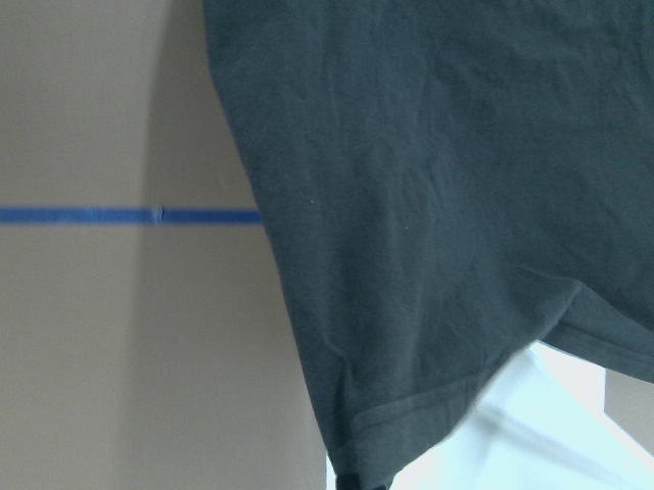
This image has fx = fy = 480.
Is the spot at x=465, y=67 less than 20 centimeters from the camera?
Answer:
No.
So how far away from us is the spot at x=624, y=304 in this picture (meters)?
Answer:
0.353 meters.
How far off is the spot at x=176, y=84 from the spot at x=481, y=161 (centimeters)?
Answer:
21.2 centimeters.
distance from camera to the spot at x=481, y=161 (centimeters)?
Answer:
33.8 centimeters.
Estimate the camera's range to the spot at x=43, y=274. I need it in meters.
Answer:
0.277 meters.
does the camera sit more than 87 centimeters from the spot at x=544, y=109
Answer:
No.
